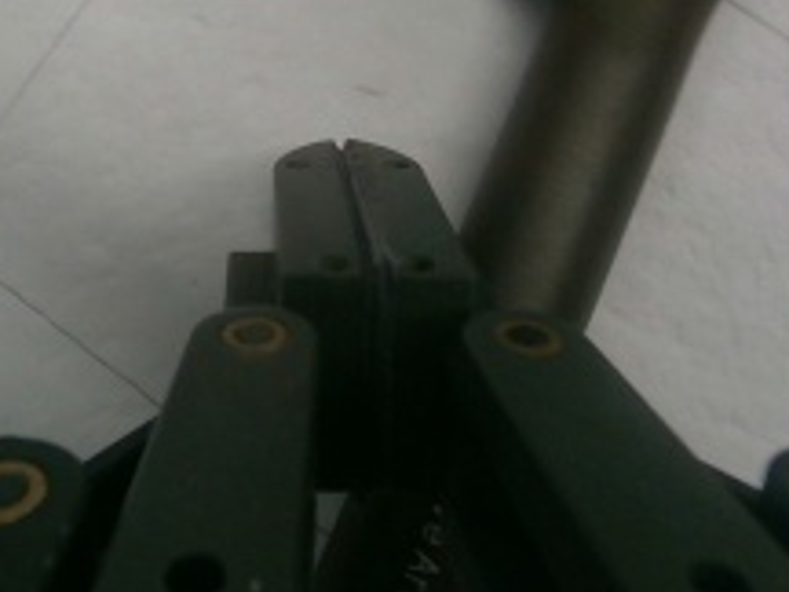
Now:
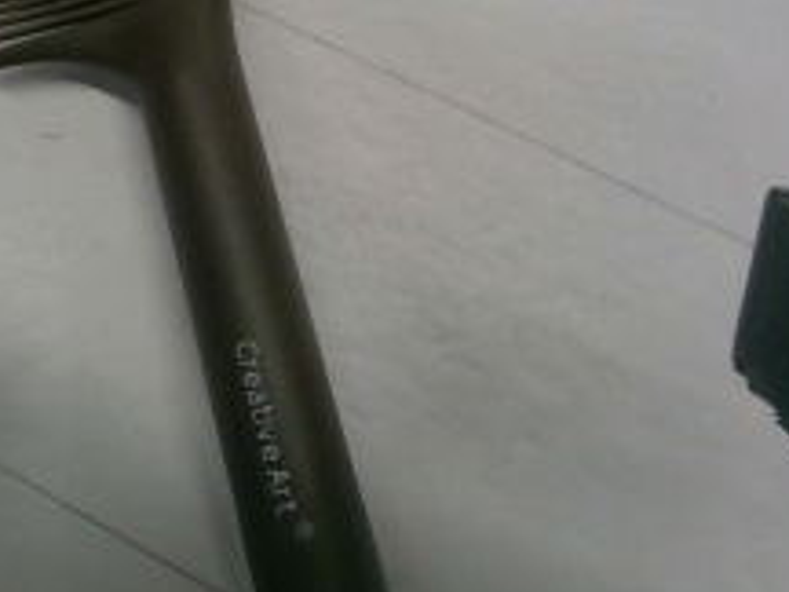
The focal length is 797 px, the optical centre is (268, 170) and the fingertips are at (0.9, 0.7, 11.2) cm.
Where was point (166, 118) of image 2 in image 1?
[560, 65]
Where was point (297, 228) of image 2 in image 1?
[673, 252]
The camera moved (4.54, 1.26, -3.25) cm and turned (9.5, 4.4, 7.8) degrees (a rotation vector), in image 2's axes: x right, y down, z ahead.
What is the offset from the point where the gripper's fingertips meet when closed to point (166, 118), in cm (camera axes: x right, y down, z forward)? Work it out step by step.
Same point in image 1: (560, 65)
Lens distortion: small
With the camera's turn undone = (560, 65) rotated by (-9.5, -4.4, -7.8) degrees = (482, 165)
Parallax in x = 482 - 166 = 316 px
Pixels from centre = 482 - 268 = 214 px
Depth = (focal length · move right - pixels from centre · move ahead) / parallax = (797 · 4.54 - 214 · (-3.25)) / 316 = (3618.38 - (-695.5)) / 316 = 4313.88 / 316 = 13.7 cm
Right of the camera = (x - centre x) · depth / focal length = (166 - 268) · 13.7 / 797 = -1.8 cm
Down from the camera = (y - centre y) · depth / focal length = (118 - 170) · 13.7 / 797 = -0.9 cm
From the fingertips = (right, down, depth) - fingertips = (-1.8, -0.9, 13.7) - (0.9, 0.7, 11.2) = (-2.7, -1.6, 2.5) cm
Is that point where the fingertips would close? no
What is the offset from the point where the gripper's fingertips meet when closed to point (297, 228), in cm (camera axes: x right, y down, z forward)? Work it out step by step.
Same point in image 1: (673, 252)
Lens distortion: small
With the camera's turn undone = (673, 252) rotated by (-9.5, -4.4, -7.8) degrees = (624, 331)
Parallax in x = 624 - 297 = 327 px
Pixels from centre = 624 - 268 = 356 px
Depth = (focal length · move right - pixels from centre · move ahead) / parallax = (797 · 4.54 - 356 · (-3.25)) / 327 = (3618.38 - (-1157)) / 327 = 4775.38 / 327 = 14.6 cm
Right of the camera = (x - centre x) · depth / focal length = (297 - 268) · 14.6 / 797 = 0.5 cm
Down from the camera = (y - centre y) · depth / focal length = (228 - 170) · 14.6 / 797 = 1.1 cm
From the fingertips = (right, down, depth) - fingertips = (0.5, 1.1, 14.6) - (0.9, 0.7, 11.2) = (-0.4, 0.4, 3.4) cm
Is that point where the fingertips would close? no
